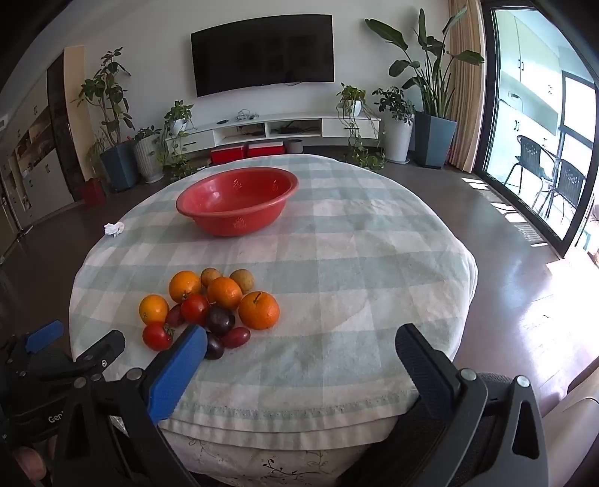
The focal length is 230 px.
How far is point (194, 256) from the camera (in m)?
0.307
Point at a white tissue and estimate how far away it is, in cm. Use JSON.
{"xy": [111, 229], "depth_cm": 35.7}
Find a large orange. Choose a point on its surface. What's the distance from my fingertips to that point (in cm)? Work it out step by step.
Where the fingertips would meet: at (302, 323), depth ~ 12.9 cm
Large orange: at (258, 310), depth ~ 20.3 cm
Forward = object depth - fingertip depth = 20.3 - 12.9 = 7.4 cm
Right of the fingertips ~ -3.8 cm
Down from the fingertips ~ 0.9 cm
Distance = sqrt(forward**2 + right**2 + down**2) = sqrt(7.4**2 + (-3.8)**2 + 0.9**2) = 8.4 cm
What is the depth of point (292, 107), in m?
1.923
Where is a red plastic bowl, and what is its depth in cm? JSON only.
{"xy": [238, 202], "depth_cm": 41.2}
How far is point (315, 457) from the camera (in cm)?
12.3
